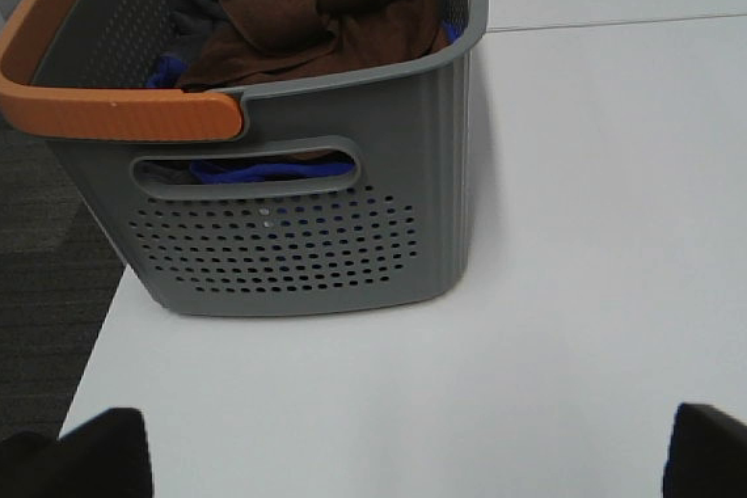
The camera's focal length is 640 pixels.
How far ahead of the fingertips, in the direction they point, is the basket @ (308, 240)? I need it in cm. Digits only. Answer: 26.8
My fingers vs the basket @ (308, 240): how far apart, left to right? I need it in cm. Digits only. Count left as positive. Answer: 5.6
